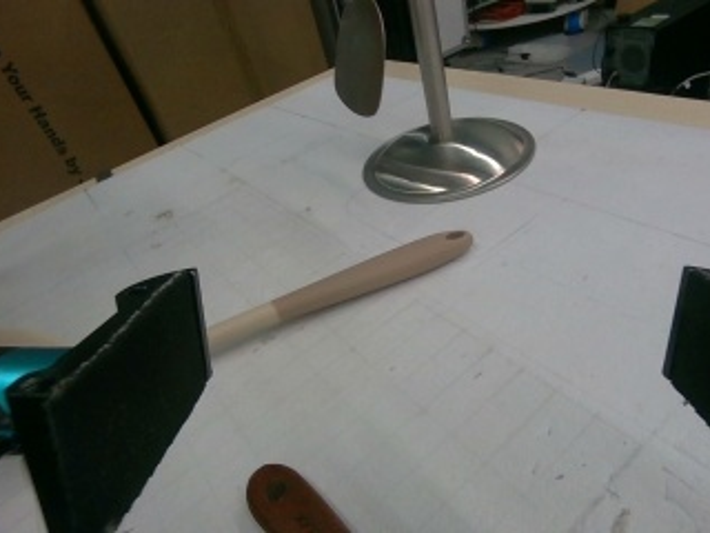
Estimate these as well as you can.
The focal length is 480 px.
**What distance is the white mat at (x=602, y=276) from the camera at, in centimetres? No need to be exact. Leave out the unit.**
25

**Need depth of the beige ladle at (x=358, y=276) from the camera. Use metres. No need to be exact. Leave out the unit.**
0.29

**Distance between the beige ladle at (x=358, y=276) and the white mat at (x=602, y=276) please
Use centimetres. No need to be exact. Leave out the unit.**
14

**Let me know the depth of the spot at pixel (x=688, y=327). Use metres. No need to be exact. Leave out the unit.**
0.08

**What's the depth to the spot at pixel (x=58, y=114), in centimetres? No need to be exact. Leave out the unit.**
170

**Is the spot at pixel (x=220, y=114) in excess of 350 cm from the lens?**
no

